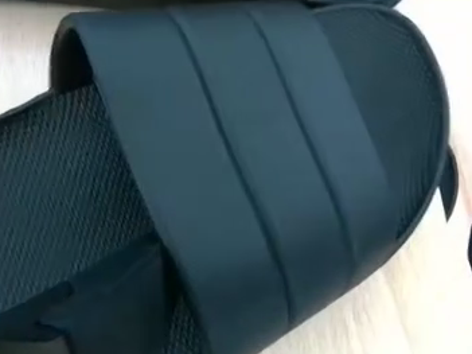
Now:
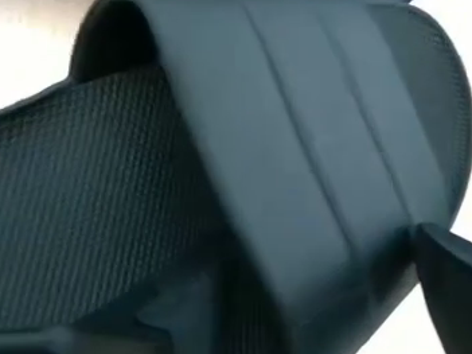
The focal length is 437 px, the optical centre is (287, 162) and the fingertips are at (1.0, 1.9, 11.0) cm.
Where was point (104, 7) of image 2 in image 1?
[64, 33]
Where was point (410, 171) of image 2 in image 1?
[348, 170]
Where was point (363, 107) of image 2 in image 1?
[299, 115]
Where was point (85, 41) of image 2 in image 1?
[57, 60]
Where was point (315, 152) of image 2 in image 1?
[239, 155]
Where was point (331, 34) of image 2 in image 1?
[271, 48]
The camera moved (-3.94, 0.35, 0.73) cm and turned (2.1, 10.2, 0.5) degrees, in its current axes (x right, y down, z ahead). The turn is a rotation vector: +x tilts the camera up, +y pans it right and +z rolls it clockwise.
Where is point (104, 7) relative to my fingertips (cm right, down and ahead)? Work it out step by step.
Same point in image 1: (64, 33)
Lens distortion: small
With the camera's turn undone = (64, 33) rotated by (-2.1, -10.2, -0.5) degrees = (-43, 39)
Shift in x = -43 − 104 = -147 px
Pixels from centre = -43 − 287 = -330 px
Depth = (focal length × move right − pixels from centre × move ahead) / shift = (437 × (-3.94) − (-330) × 0.73) / (-147) = (-1721.78 − (-240.9)) / (-147) = -1480.88 / (-147) = 10.1 cm
Right of the camera = (x − centre x) × depth / focal length = (104 − 287) × 10.1 / 437 = -4.2 cm
Down from the camera = (y − centre y) × depth / focal length = (7 − 162) × 10.1 / 437 = -3.6 cm
From the fingertips = (right, down, depth) − fingertips = (-4.2, -3.6, 10.1) − (1.0, 1.9, 11.0) = (-5.2, -5.5, -0.9) cm
Between the fingers? no
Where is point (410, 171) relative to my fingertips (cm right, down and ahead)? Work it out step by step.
Same point in image 1: (348, 170)
Lens distortion: small
With the camera's turn undone = (348, 170) rotated by (-2.1, -10.2, -0.5) degrees = (270, 186)
Shift in x = 270 − 410 = -140 px
Pixels from centre = 270 − 287 = -17 px
Depth = (focal length × move right − pixels from centre × move ahead) / shift = (437 × (-3.94) − (-17) × 0.73) / (-140) = (-1721.78 − (-12.41)) / (-140) = -1709.37 / (-140) = 12.2 cm
Right of the camera = (x − centre x) × depth / focal length = (410 − 287) × 12.2 / 437 = 3.4 cm
Down from the camera = (y − centre y) × depth / focal length = (171 − 162) × 12.2 / 437 = 0.3 cm
From the fingertips = (right, down, depth) − fingertips = (3.4, 0.3, 12.2) − (1.0, 1.9, 11.0) = (2.4, -1.6, 1.2) cm
Between the fingers? no
